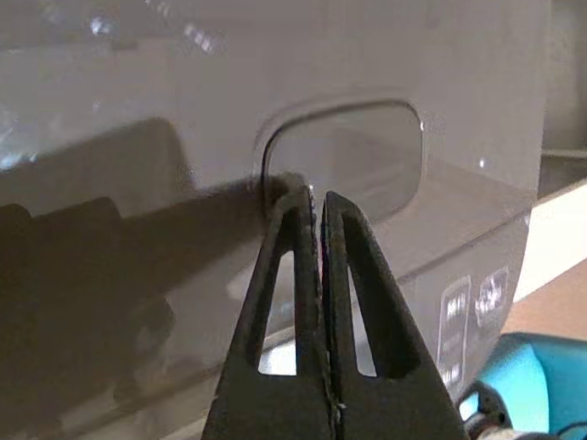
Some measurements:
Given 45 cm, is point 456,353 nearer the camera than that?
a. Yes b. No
a
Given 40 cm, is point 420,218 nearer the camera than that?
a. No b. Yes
b
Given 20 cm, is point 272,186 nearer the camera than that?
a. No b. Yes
b
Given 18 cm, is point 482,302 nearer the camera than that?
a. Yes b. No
b
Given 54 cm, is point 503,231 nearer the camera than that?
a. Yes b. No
a
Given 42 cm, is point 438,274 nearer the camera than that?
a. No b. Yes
b
